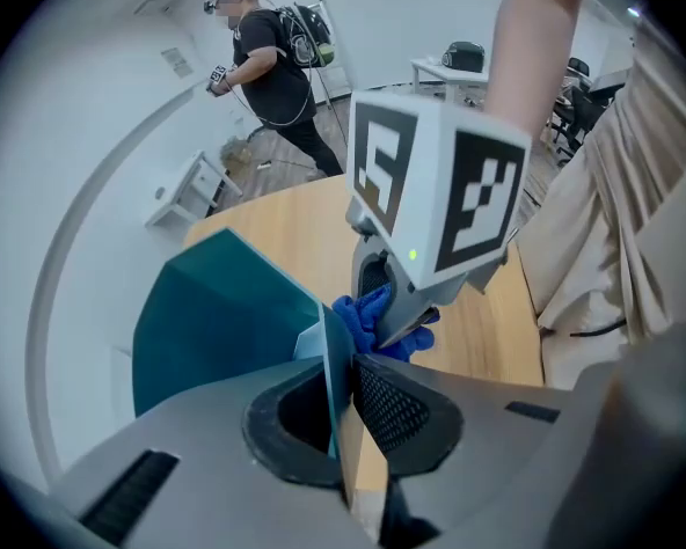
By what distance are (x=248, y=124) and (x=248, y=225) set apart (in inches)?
150.08

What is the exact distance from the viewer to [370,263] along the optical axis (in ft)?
0.567

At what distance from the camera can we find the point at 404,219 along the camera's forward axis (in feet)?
0.292

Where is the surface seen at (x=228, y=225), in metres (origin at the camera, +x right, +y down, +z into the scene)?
(-0.443, -0.189, 0.598)

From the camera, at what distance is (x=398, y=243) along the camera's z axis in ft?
0.321

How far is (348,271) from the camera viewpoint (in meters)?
0.405

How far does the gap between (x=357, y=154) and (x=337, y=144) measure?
2349mm

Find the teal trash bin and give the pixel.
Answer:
(218, 322)

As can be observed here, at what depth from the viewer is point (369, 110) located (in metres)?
0.085

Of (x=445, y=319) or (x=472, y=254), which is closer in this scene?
(x=472, y=254)

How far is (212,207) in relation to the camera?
6.836ft

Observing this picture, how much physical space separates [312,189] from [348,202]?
14.9cm

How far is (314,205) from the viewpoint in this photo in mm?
507

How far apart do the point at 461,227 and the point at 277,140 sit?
3.373 meters

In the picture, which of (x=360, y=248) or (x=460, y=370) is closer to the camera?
(x=360, y=248)

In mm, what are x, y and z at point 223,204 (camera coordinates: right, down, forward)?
(-1684, -974, 2081)

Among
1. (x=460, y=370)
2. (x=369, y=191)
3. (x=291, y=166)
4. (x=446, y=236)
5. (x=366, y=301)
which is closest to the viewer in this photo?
(x=446, y=236)

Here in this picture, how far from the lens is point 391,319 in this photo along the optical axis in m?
0.151
